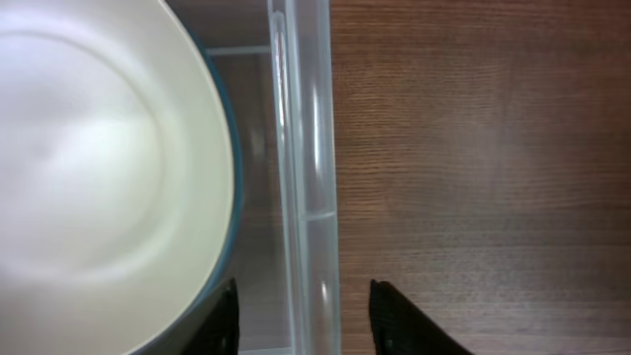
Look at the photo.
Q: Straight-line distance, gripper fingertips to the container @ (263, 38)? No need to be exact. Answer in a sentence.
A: The Euclidean distance from the gripper fingertips to the container is 159 millimetres.
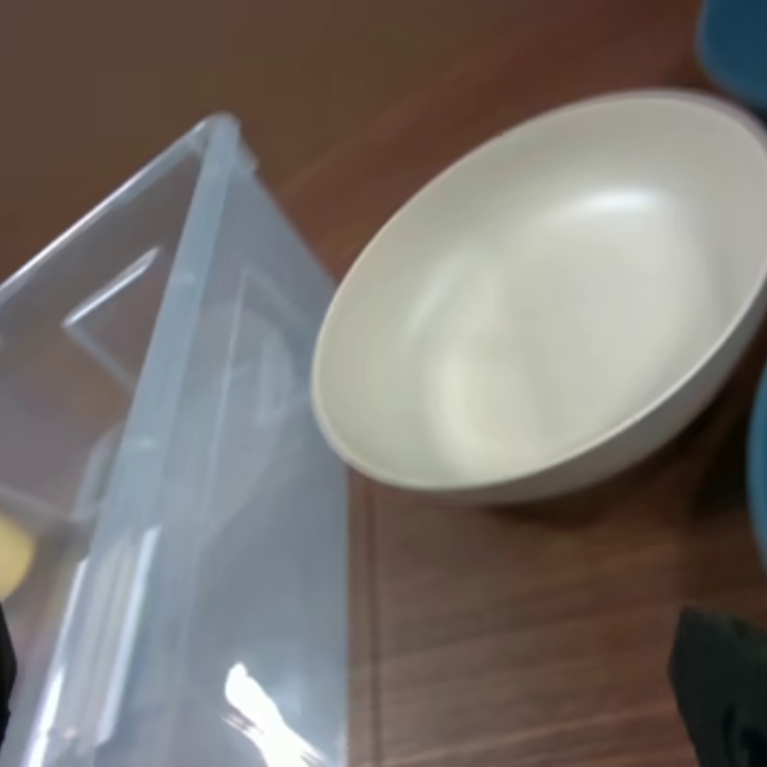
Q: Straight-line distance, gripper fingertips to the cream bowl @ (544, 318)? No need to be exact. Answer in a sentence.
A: The Euclidean distance from the gripper fingertips to the cream bowl is 252 millimetres.
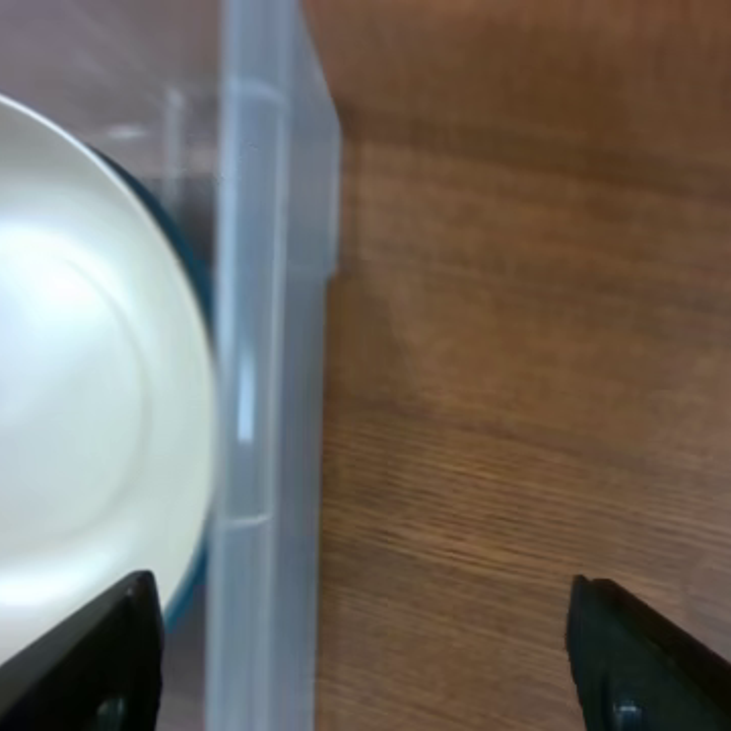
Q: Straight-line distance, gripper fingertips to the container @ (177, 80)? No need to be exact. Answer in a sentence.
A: The Euclidean distance from the gripper fingertips to the container is 247 millimetres.
